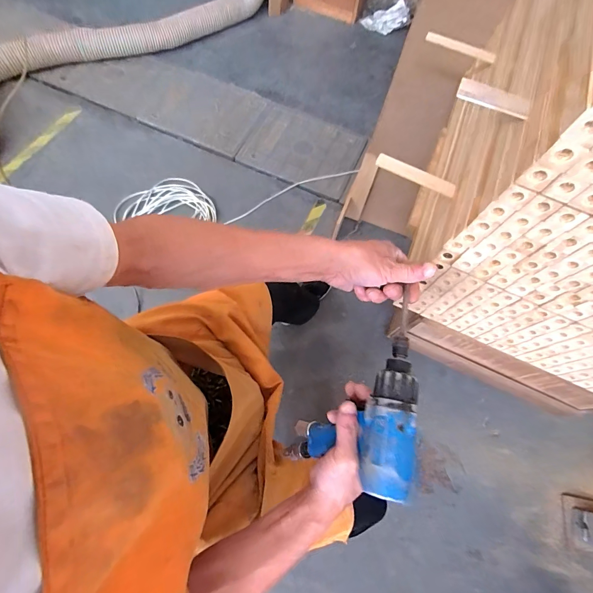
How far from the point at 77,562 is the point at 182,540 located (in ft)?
0.282

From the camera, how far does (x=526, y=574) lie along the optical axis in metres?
1.009

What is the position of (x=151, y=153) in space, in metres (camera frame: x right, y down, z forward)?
(-0.684, -0.674, 1.561)

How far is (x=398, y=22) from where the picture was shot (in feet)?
6.705

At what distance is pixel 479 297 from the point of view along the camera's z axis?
0.470 meters

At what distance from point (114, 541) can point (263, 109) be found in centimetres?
186.1

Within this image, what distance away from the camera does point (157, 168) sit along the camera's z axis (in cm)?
154.7

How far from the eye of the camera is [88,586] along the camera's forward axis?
195mm

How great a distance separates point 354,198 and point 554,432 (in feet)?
3.691

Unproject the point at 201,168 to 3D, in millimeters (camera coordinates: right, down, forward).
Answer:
(-439, -591, 1529)

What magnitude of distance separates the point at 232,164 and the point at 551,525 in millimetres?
1814

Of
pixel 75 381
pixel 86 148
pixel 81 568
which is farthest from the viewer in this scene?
pixel 86 148

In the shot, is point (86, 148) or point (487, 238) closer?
point (487, 238)

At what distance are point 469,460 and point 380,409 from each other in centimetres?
100.9

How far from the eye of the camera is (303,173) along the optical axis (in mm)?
1504

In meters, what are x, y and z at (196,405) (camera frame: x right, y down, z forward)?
(-0.130, 0.141, 0.431)

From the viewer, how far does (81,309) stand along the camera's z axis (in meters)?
0.286

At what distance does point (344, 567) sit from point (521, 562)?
55.6cm

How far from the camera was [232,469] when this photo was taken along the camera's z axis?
1.612 ft

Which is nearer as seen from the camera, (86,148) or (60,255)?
(60,255)

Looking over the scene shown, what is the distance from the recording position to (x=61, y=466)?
197mm

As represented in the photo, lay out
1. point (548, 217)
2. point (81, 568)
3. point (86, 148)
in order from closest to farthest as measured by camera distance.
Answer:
point (81, 568)
point (548, 217)
point (86, 148)
